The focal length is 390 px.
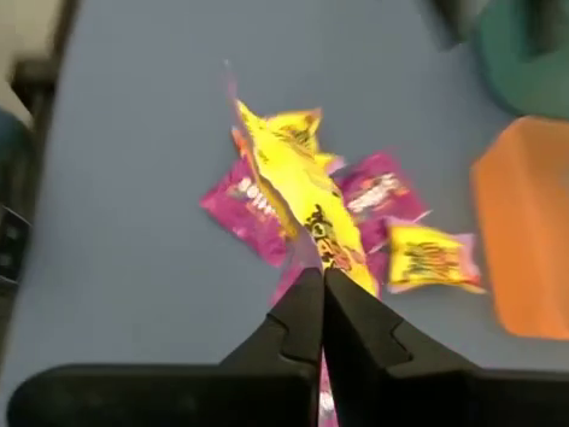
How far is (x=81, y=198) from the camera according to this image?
29.6cm

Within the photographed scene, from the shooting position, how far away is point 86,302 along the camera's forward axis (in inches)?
10.71

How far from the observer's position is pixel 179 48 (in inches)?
14.14

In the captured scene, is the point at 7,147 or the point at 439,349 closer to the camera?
the point at 439,349

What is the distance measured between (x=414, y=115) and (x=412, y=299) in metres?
0.185

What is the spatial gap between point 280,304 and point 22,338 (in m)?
0.253

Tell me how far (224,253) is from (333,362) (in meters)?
0.224

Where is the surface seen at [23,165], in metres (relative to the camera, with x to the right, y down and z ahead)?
(-0.192, -0.035, 0.289)

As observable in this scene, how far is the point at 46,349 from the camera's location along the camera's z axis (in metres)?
0.257

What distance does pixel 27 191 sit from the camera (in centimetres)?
29.0

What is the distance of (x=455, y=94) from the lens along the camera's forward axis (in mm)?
415

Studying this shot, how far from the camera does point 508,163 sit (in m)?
0.329

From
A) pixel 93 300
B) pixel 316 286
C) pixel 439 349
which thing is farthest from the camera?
pixel 93 300

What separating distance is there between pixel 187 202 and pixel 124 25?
180mm

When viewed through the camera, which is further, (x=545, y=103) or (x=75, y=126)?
(x=545, y=103)

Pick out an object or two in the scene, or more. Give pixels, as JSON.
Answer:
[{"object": "yellow packet", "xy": [299, 188]}]

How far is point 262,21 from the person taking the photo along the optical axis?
39.1 centimetres

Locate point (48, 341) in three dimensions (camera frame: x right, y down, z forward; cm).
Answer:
(-15.6, 8.5, 25.9)
